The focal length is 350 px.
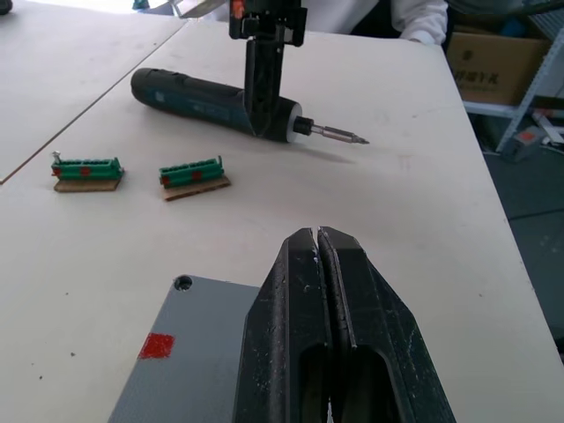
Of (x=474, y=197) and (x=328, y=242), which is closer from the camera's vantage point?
(x=328, y=242)

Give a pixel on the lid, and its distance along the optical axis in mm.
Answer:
(189, 335), 131 mm

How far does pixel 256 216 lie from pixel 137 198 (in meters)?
0.091

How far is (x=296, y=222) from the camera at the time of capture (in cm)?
25.0

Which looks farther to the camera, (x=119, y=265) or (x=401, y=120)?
(x=401, y=120)

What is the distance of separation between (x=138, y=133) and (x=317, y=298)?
305mm

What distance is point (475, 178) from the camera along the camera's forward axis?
29.9 cm

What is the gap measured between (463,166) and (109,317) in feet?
0.990

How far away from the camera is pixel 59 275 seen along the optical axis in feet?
0.682

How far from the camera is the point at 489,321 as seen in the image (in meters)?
0.201

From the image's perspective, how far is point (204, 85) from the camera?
320mm

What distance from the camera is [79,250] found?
0.222 metres

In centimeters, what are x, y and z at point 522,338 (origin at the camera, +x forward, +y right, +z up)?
(19.4, 13.6, -7.2)

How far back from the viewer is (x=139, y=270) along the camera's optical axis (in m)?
0.214

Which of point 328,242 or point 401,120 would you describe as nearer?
point 328,242

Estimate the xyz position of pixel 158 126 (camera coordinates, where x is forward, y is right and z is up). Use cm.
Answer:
(33.2, -11.9, 8.1)

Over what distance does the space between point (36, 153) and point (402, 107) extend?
0.361m

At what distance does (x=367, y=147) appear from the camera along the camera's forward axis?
323 millimetres
